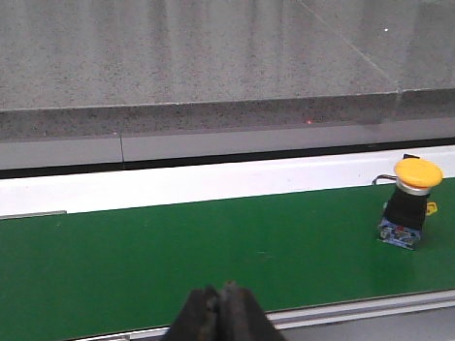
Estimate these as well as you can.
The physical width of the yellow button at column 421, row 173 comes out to four centimetres.
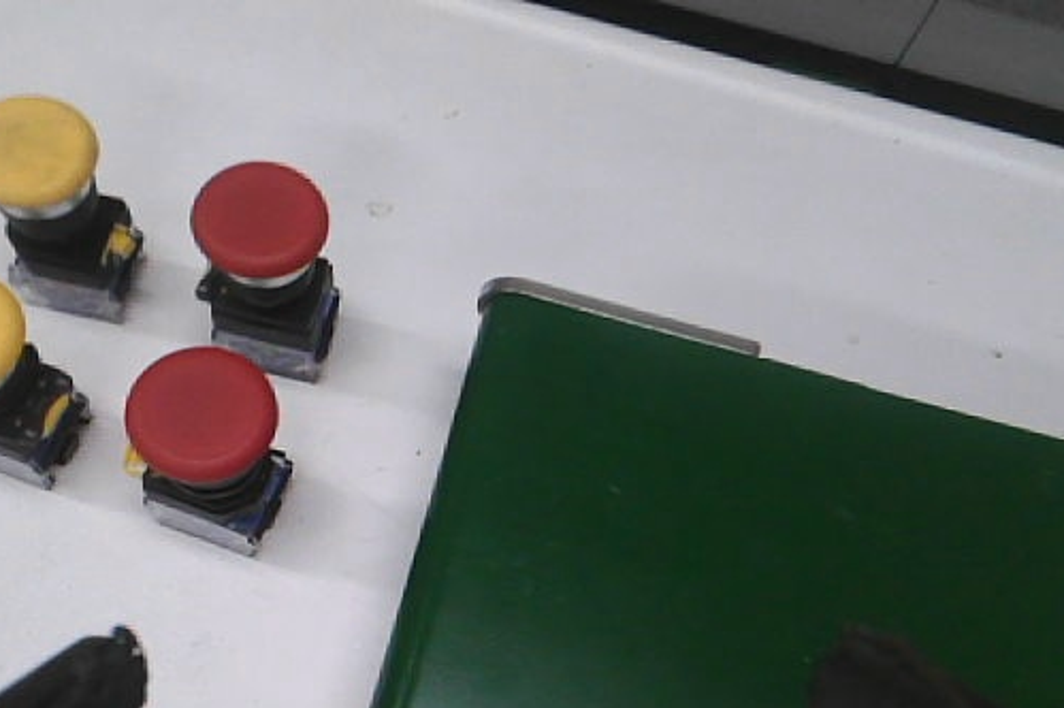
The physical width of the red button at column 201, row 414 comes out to four centimetres.
